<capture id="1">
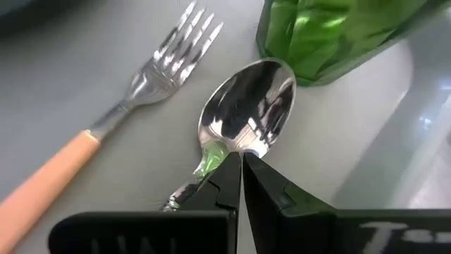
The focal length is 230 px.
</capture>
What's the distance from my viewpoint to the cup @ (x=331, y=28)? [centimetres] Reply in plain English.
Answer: The cup @ (x=331, y=28) appears at a camera distance of 9.2cm.
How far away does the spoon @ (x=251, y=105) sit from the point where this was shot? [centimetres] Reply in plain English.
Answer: The spoon @ (x=251, y=105) lies at roughly 12.6cm from the camera.
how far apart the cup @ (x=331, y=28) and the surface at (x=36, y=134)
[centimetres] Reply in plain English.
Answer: Straight-line distance, the cup @ (x=331, y=28) to the surface at (x=36, y=134): 15.6cm.
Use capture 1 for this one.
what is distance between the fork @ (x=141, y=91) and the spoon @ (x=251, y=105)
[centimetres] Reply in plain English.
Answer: The actual distance between the fork @ (x=141, y=91) and the spoon @ (x=251, y=105) is close to 6.2cm.
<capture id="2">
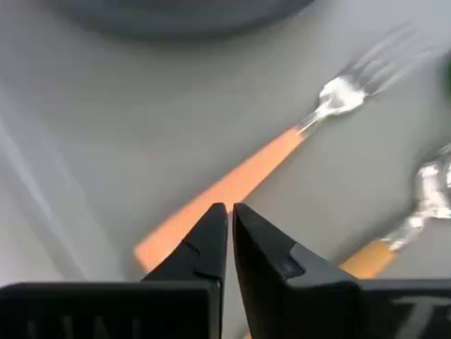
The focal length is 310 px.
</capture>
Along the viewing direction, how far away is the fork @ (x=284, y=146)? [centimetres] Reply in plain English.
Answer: The fork @ (x=284, y=146) sits 17.0cm from the camera.
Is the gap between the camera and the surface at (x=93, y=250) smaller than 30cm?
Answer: yes
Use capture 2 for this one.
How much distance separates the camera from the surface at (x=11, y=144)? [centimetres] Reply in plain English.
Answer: The distance between the camera and the surface at (x=11, y=144) comes out to 17.4cm.
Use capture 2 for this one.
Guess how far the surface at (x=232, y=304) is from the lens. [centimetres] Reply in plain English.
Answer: The estimated depth of the surface at (x=232, y=304) from the camera is 16.7cm.
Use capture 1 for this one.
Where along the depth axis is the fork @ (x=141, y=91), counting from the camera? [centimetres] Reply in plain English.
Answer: The fork @ (x=141, y=91) sits 12.8cm from the camera.
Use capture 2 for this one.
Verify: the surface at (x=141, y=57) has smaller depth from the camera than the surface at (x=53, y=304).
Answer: no
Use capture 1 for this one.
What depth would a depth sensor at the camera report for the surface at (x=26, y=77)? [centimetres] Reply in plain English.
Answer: The range from the camera to the surface at (x=26, y=77) is 13.1cm.
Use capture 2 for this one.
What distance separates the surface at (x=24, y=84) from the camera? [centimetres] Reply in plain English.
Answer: Along the camera's viewing axis, the surface at (x=24, y=84) is 18.4cm out.
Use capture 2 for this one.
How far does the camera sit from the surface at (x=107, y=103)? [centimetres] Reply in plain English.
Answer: The surface at (x=107, y=103) is at a depth of 18.4cm.
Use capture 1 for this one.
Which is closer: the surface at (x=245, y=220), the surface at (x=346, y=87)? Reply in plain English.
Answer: Of the surface at (x=245, y=220) and the surface at (x=346, y=87), the camera is closer to the surface at (x=245, y=220).
